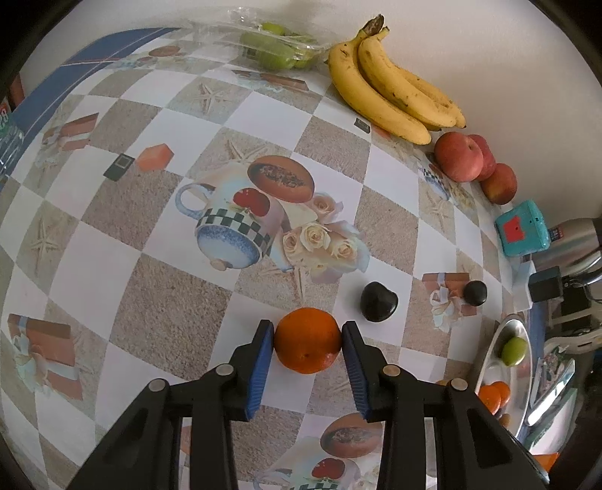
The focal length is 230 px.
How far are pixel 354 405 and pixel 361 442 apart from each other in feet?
0.12

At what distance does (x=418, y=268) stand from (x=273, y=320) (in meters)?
0.14

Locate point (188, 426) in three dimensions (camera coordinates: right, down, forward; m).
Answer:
(-0.070, 0.096, 0.101)

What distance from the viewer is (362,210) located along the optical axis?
184 mm

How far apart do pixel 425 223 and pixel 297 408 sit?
7.93 inches

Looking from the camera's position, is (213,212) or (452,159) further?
(452,159)

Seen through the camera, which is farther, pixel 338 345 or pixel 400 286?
pixel 400 286

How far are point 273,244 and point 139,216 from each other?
97 mm

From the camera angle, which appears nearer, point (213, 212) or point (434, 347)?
point (213, 212)

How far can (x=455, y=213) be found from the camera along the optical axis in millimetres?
239

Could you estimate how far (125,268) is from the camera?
0.11m

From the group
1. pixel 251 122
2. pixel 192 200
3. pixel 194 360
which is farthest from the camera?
pixel 251 122

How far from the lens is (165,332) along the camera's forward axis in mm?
114

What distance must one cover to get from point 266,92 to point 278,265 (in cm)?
18.5

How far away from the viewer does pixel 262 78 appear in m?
0.20

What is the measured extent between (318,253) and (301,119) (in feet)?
0.45

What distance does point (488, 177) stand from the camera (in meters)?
0.29

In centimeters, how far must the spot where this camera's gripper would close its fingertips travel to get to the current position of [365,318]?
5.3

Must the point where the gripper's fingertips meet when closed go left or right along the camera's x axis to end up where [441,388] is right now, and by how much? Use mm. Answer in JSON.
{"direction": "right", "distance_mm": 51}

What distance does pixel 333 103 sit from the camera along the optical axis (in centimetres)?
22.0

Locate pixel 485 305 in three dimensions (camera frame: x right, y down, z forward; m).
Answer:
(0.225, 0.050, 0.222)

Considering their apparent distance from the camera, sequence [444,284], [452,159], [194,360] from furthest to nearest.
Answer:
[452,159], [444,284], [194,360]

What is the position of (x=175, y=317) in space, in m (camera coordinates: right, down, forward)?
(-0.077, 0.030, 0.119)

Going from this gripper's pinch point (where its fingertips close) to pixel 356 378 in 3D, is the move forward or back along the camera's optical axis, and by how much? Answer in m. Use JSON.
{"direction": "back", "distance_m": 0.047}

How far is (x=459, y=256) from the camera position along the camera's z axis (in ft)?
0.72

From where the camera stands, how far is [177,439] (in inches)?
2.09

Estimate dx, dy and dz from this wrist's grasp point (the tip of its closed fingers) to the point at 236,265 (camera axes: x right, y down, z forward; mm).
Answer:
(-42, -35, 10)
